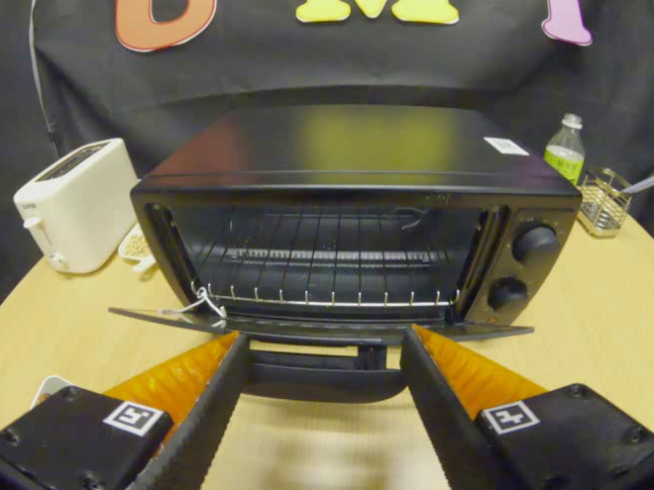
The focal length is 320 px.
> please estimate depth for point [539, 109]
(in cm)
57.1 cm, roughly.
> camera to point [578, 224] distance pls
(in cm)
Somewhere near 40.1 cm.
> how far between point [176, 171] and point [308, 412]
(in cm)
Somewhere around 24.0 cm.
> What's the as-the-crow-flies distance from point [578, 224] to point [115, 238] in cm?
They're about 71.6 cm apart.
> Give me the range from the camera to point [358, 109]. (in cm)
Close to 32.4 cm.
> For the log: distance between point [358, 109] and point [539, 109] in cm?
Estimated: 55.4 cm.
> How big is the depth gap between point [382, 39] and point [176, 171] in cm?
It's 31.3 cm deeper.
